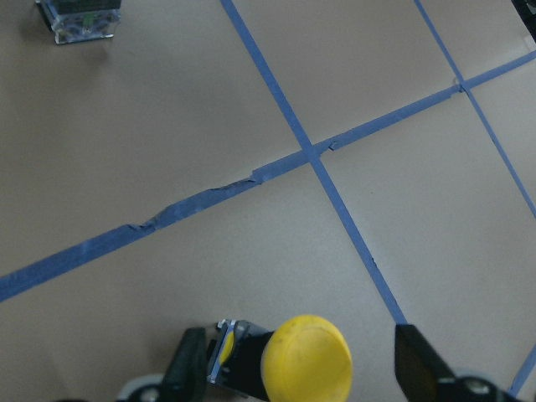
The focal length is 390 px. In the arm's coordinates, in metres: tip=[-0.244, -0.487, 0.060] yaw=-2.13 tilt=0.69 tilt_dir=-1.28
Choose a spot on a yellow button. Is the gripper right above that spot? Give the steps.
Yellow button: pixel (306, 361)
Spot straight below the gripper: (298, 341)
Error right in the image ≈ -0.009 m (measured parallel to the ground, though from here the point appears right of the landing spot)
Error up in the image ≈ -0.008 m
Image right, in the arm's axes = (cos(yaw), sin(yaw)) = (cos(-2.13), sin(-2.13)) = (-0.531, -0.848)
Image up, in the arm's axes = (-sin(yaw), cos(yaw)) = (0.848, -0.531)
Move = error right × image right + error up × image up = -0.009 × (-0.531, -0.848) + (-0.008) × (0.848, -0.531) = (-0.002, 0.012) m
Target = tip + move = (-0.244, -0.487) + (-0.002, 0.012) = (-0.246, -0.475) m
Distance to move = √((-0.002)² + 0.012²) = 0.012 m
Lined up (within 0.02 m)? 0.012 < 0.02, so yes
